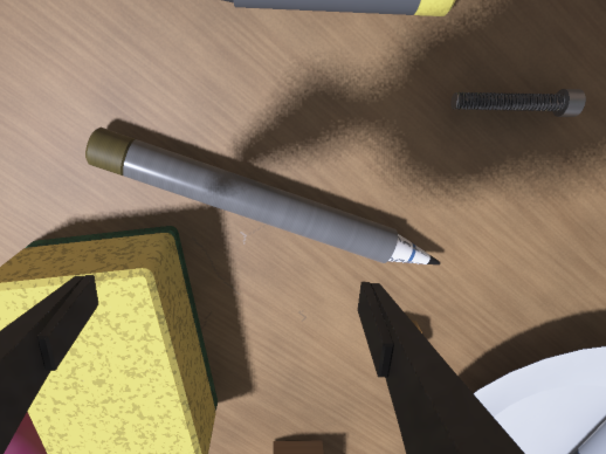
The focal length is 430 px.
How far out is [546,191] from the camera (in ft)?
0.56

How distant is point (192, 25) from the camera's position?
0.14 m

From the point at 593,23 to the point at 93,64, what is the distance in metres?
0.17

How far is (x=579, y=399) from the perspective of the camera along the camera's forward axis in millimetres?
209

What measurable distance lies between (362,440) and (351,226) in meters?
0.13

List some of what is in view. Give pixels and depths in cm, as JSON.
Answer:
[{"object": "marker", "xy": [249, 198], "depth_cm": 15.3}, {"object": "bolt", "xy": [524, 102], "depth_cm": 15.1}, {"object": "sponge", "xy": [121, 359], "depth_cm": 14.8}]

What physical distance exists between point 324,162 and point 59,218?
0.359 feet

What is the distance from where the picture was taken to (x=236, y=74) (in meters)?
0.15

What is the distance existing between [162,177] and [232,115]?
34 mm

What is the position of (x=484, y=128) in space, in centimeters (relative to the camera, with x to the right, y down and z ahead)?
(6.6, -3.6, 16.1)

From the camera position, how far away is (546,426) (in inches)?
8.48

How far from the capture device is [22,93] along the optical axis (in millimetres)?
148

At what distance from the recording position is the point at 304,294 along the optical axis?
186 mm

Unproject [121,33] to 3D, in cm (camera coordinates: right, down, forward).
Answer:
(-6.3, -6.6, 14.2)

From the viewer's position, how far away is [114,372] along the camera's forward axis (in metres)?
0.15
